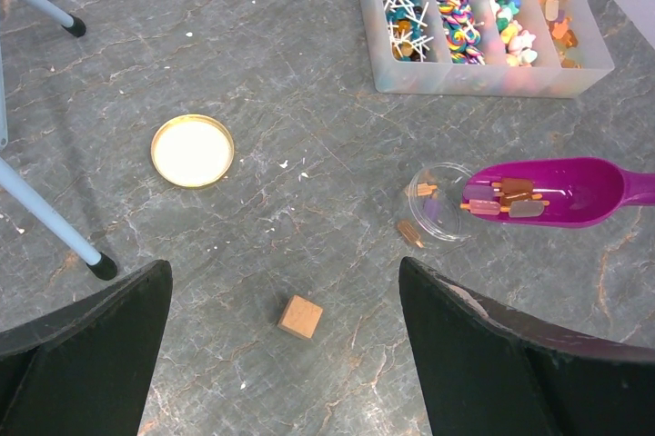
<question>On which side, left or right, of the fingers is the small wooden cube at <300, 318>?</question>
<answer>right</answer>
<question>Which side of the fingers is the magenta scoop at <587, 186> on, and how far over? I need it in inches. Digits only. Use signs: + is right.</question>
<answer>9.7</answer>
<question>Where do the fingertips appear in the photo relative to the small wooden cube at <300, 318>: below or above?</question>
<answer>above</answer>
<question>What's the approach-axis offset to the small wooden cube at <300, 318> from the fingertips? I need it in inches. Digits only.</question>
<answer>3.0</answer>
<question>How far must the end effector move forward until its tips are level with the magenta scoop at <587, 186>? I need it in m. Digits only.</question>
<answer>0.141</answer>
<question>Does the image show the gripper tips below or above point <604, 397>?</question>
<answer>above</answer>
